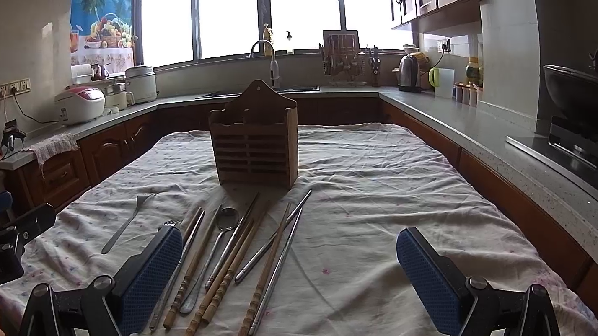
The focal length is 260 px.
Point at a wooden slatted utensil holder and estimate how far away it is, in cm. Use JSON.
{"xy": [255, 131], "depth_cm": 42.9}
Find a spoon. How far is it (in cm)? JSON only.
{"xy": [227, 218], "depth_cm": 34.1}
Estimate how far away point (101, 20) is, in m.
1.587
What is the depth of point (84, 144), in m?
0.954
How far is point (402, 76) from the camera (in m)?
1.428
